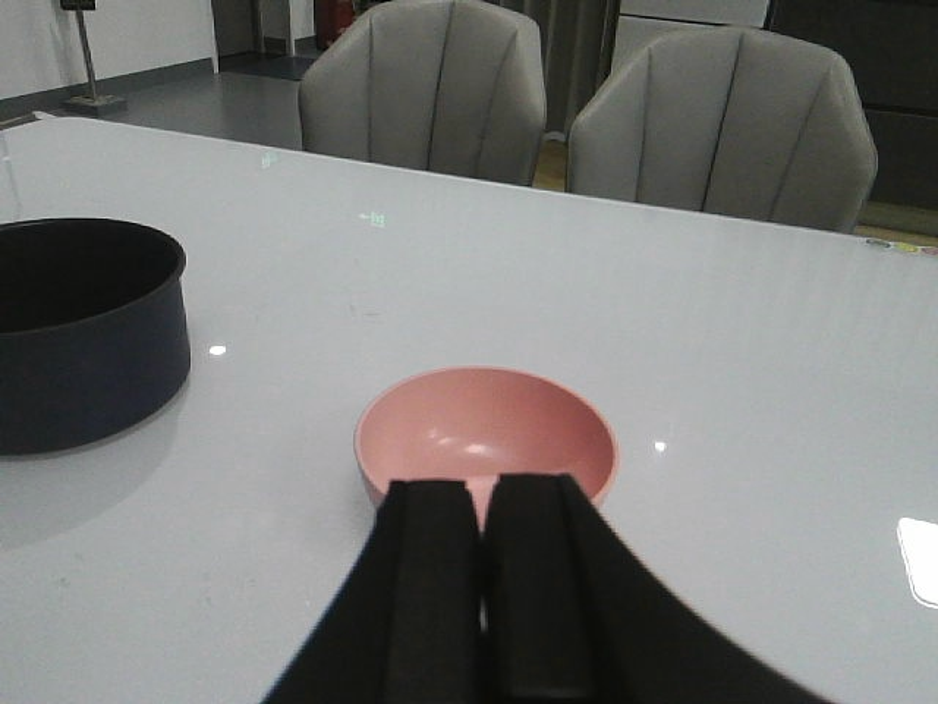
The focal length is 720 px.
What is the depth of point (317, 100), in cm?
134.5
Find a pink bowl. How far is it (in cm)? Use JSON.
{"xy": [471, 424], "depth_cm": 42.0}
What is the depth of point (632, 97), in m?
1.220
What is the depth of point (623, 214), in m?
0.852
